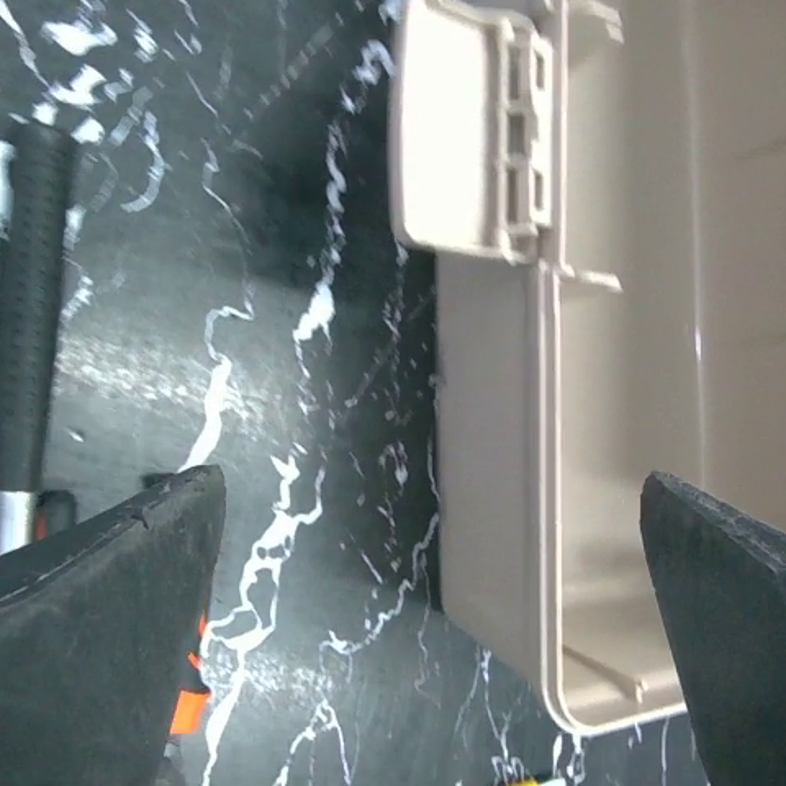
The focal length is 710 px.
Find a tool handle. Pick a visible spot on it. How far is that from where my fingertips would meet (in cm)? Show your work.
Where the fingertips would meet: at (429, 484), depth ~ 14.9 cm
Tool handle: at (46, 148), depth ~ 25.1 cm
Ahead = object depth - fingertip depth = 25.1 - 14.9 = 10.2 cm
Right of the fingertips ~ -13.9 cm
Down from the fingertips ~ -10.8 cm
Total distance = sqrt(ahead**2 + right**2 + down**2) = sqrt(10.2**2 + (-13.9)**2 + (-10.8)**2) = 20.3 cm
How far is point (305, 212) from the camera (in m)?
0.311
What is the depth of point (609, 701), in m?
0.255
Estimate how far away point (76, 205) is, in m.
0.260
